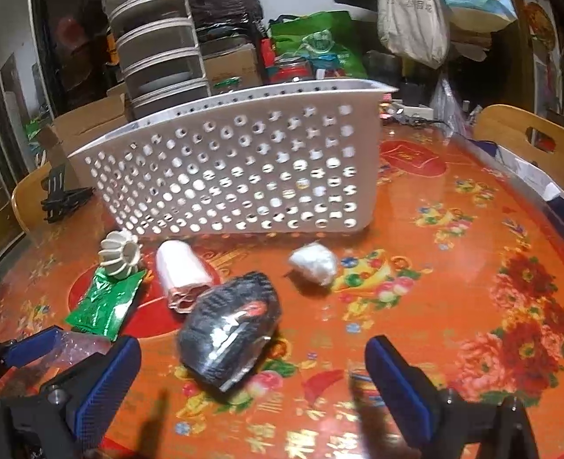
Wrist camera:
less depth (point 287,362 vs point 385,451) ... point 385,451
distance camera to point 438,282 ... 17.7 cm
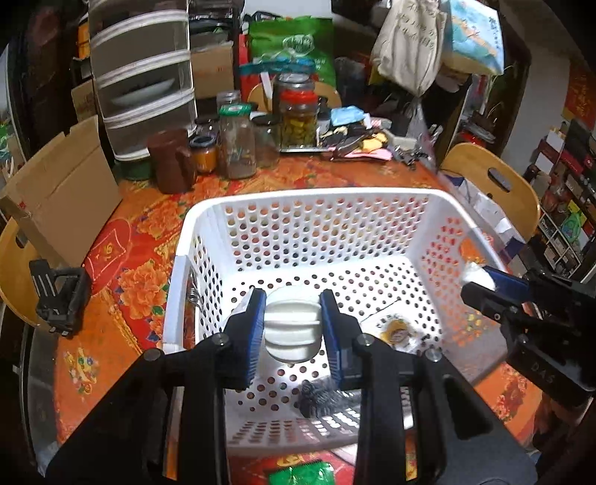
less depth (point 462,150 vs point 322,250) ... point 322,250
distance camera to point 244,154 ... 41.9 cm
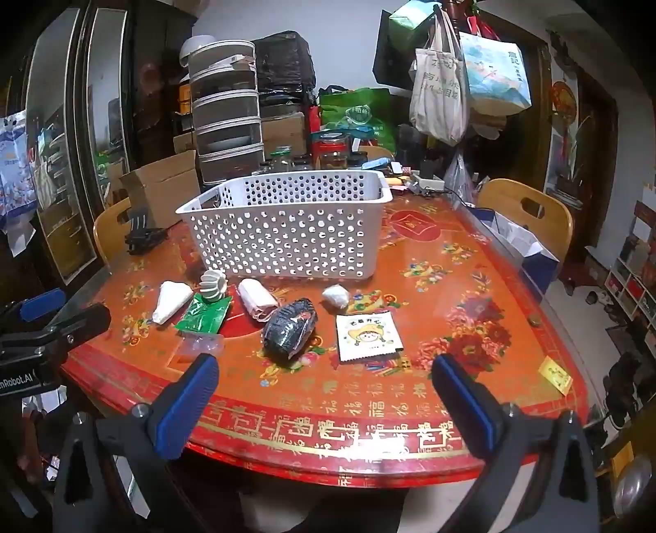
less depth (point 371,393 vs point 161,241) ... point 371,393
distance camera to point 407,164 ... 118.6 cm
